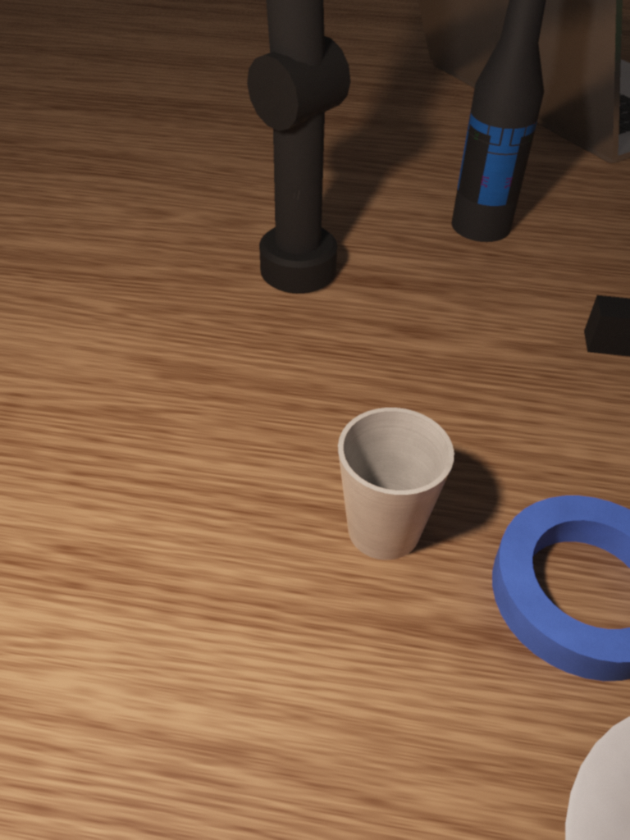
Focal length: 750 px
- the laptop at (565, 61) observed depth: 31.6 in
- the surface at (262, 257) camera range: 26.1 in
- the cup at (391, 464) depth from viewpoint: 19.3 in
